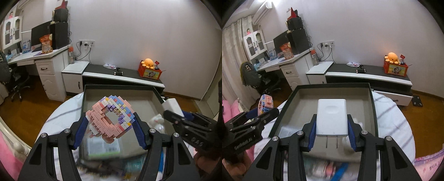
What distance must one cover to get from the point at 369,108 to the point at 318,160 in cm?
20.5

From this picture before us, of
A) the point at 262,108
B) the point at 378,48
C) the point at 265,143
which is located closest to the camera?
the point at 262,108

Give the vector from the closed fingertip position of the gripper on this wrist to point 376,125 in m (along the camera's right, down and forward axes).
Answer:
(0.100, 0.031, 0.037)

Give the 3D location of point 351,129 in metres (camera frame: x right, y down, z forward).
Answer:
(0.022, 0.036, 0.084)

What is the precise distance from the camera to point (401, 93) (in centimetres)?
81.6

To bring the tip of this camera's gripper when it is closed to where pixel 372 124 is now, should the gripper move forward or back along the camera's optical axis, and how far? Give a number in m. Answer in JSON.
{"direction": "forward", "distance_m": 0.066}

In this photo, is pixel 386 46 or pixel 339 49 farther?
pixel 339 49

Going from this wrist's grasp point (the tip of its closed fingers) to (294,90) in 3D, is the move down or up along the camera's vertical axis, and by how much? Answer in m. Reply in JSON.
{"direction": "up", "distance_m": 0.056}

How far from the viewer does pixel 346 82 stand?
3.519ft

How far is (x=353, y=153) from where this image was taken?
14.4cm

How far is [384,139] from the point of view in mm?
63

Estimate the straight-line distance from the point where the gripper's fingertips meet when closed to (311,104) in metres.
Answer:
0.206

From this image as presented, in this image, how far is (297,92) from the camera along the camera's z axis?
331mm

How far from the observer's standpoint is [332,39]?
1.071 m

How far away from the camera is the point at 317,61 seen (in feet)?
4.306

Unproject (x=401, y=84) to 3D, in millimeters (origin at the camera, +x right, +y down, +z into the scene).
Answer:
(859, -133, 785)

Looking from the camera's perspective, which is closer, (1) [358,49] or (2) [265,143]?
(2) [265,143]

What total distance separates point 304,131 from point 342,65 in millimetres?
1286

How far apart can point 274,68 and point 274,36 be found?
96.0 cm

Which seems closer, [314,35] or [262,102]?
[262,102]

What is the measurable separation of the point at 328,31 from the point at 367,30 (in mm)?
543

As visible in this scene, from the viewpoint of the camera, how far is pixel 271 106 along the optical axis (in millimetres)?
127

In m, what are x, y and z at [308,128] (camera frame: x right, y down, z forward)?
(-0.025, 0.036, 0.084)

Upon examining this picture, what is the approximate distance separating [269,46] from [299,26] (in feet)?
4.293

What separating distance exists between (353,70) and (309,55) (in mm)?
701

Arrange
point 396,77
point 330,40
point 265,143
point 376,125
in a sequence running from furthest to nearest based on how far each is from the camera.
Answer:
1. point 330,40
2. point 396,77
3. point 265,143
4. point 376,125

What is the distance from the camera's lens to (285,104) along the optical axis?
0.866 feet
